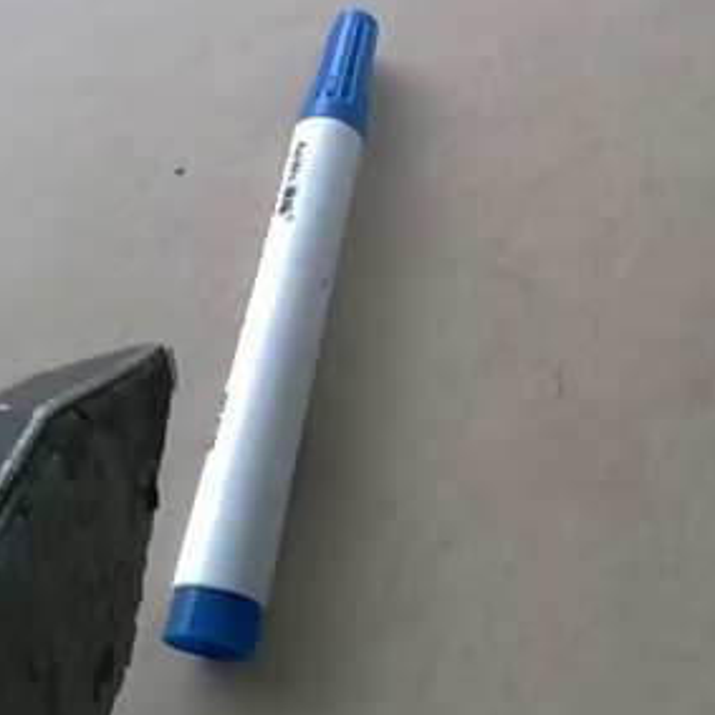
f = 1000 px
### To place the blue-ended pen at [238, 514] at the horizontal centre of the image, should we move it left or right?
right

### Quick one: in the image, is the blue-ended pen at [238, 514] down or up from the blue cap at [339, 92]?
down

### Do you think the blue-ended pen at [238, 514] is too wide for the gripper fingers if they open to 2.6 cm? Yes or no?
no

